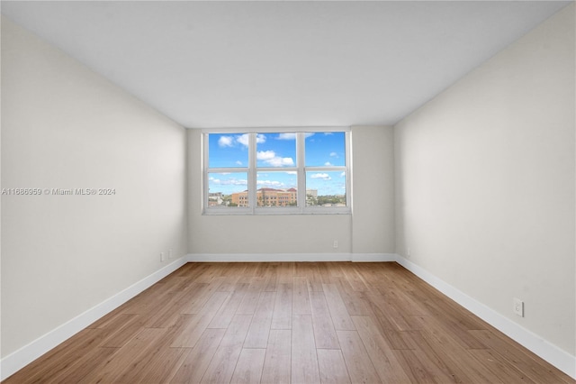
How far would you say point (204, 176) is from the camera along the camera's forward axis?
5355 millimetres

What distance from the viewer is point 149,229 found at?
381 centimetres

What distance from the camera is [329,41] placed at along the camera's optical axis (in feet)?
7.51

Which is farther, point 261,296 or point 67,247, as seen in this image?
point 261,296

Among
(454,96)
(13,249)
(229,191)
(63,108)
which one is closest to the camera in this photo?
(13,249)

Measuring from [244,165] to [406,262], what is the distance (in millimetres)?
3312

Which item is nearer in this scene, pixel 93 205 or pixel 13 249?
pixel 13 249

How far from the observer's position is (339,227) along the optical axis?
16.8 feet

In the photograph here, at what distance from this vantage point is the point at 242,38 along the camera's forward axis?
225 cm

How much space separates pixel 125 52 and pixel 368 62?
2.20 meters

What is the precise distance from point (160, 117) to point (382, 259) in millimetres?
4345

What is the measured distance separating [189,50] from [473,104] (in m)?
2.79

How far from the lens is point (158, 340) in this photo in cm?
237

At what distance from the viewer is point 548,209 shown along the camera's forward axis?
6.72 ft

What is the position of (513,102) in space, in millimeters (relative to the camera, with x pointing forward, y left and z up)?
(2371, -1899, 754)

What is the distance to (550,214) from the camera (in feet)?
6.68

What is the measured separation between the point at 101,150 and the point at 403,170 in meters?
4.24

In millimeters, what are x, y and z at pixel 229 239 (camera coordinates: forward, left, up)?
(5137, 1076, -862)

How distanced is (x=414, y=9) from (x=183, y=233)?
4533 mm

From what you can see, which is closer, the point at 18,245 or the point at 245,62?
the point at 18,245

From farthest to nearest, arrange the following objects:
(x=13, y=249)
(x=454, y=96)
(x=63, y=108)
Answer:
(x=454, y=96) → (x=63, y=108) → (x=13, y=249)

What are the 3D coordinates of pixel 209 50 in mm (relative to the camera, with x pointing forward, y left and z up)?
(2438, 682, 1220)

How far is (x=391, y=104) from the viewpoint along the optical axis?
154 inches
